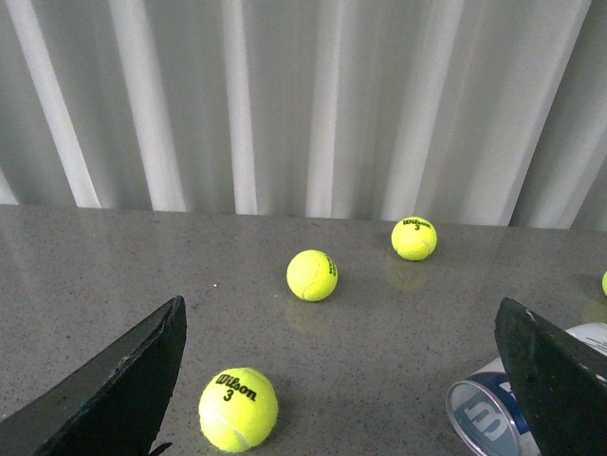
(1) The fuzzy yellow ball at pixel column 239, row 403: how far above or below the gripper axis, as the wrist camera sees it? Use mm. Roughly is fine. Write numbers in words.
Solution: down: two hundred two millimetres
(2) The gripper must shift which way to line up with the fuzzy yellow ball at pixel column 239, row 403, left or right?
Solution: left
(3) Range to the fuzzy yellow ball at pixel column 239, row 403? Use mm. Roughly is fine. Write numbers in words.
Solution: three hundred five millimetres
